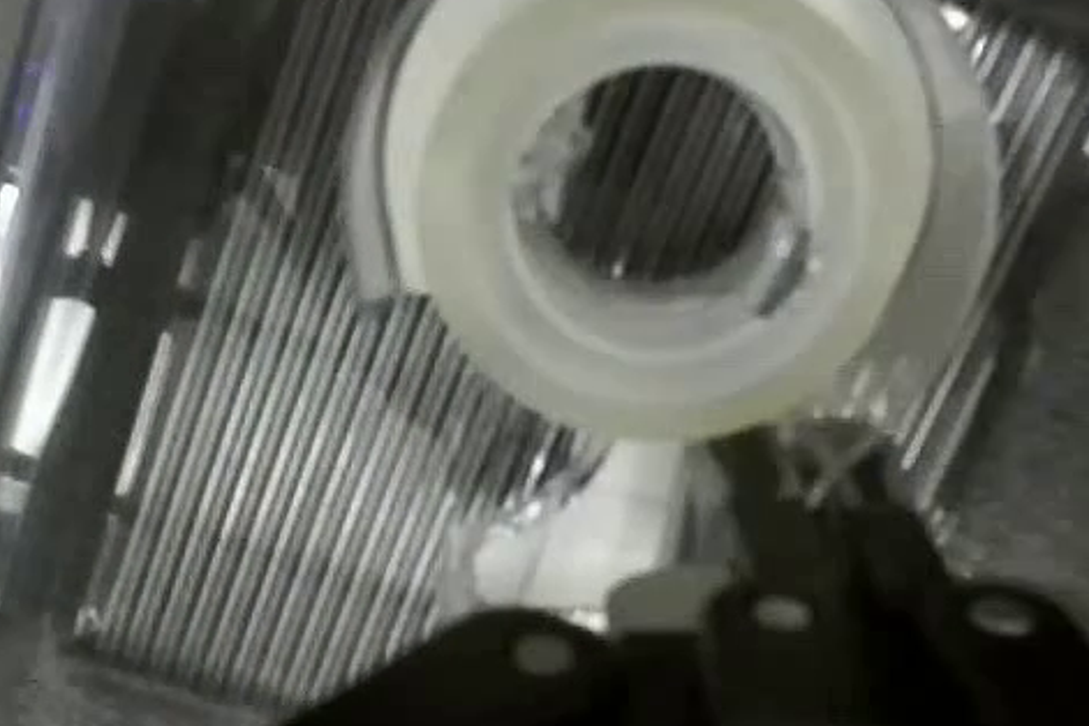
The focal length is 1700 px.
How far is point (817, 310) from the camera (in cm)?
16.4
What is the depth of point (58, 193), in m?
0.15
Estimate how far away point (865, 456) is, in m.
0.16
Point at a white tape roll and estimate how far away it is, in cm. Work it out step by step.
Pixel: (500, 146)
Endpoints: (344, 238), (978, 76)
Size in the image = √((978 - 344)² + (238 - 76)²) = 654 px
True size ≈ 6.5 cm
Depth = focal length × true size / size in the image = 1700 × 6.5 / 654 = 16.9 cm
